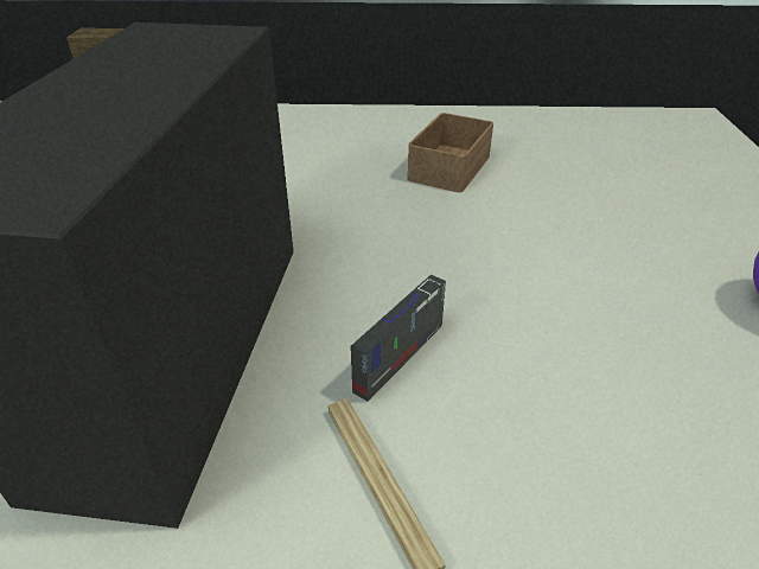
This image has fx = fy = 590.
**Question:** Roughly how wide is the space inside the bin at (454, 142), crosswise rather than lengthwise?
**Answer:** 0.04m

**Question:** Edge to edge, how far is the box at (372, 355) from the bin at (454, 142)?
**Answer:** 0.15m

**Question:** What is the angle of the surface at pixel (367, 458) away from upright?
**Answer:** 90 deg

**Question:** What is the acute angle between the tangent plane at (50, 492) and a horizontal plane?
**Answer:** 90 deg

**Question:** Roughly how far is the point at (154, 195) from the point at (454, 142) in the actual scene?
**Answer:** 0.35m

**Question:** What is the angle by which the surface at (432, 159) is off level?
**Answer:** 90 deg

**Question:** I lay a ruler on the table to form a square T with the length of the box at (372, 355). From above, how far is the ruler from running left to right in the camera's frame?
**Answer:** 37 deg

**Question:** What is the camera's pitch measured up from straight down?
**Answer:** 52 deg

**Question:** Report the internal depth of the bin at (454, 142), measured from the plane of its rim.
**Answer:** 0.03m

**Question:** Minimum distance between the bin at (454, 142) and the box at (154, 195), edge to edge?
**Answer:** 0.13m

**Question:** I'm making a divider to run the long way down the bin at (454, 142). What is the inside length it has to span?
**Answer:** 0.07m

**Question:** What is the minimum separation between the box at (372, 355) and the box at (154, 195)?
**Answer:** 0.06m

